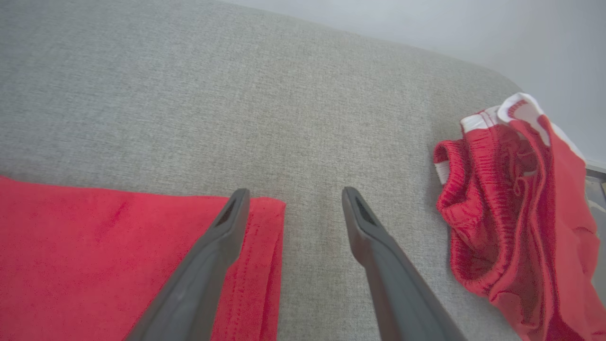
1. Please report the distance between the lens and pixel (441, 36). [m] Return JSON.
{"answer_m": 0.361}
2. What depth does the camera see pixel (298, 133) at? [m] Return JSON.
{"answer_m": 0.170}
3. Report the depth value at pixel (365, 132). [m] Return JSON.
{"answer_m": 0.183}
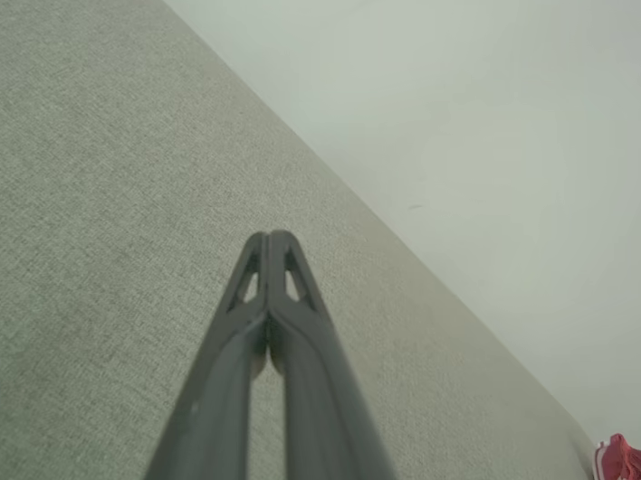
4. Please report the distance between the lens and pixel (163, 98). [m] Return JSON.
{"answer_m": 0.278}
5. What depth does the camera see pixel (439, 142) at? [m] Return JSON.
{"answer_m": 0.622}
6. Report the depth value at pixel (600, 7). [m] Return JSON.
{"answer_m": 0.530}
